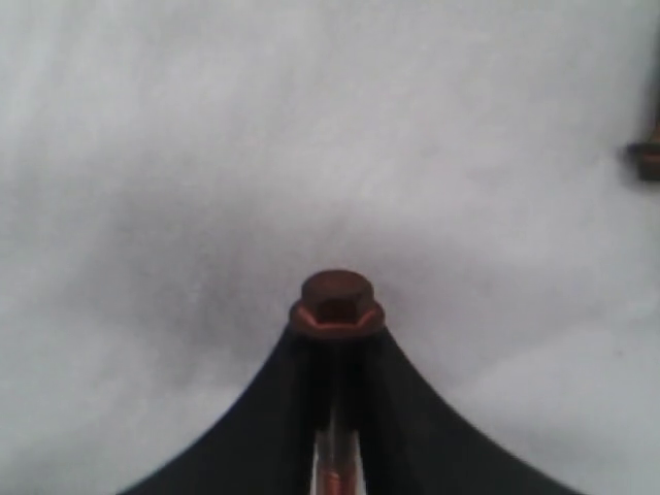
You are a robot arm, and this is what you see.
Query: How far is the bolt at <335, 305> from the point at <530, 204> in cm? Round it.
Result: The estimated distance from the point at <530, 204> to the bolt at <335, 305> is 7 centimetres.
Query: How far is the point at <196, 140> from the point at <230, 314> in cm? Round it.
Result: The estimated distance from the point at <230, 314> to the point at <196, 140> is 4 centimetres.
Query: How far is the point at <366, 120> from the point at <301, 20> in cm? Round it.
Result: The estimated distance from the point at <301, 20> to the point at <366, 120> is 3 centimetres.
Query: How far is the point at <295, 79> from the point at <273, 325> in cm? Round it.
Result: The estimated distance from the point at <273, 325> to the point at <295, 79> is 6 centimetres.
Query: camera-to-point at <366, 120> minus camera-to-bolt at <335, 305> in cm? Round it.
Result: From the camera, the point at <366, 120> is more distant than the bolt at <335, 305> by 2 centimetres.
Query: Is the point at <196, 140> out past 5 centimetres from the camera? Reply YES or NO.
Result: YES.
